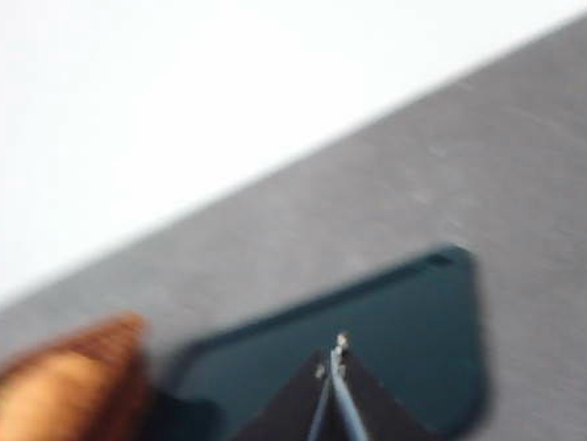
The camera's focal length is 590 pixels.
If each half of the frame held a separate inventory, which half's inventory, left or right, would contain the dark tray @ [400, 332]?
right
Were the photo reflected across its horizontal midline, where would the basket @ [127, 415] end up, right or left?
left
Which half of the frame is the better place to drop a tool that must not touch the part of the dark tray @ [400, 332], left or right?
left
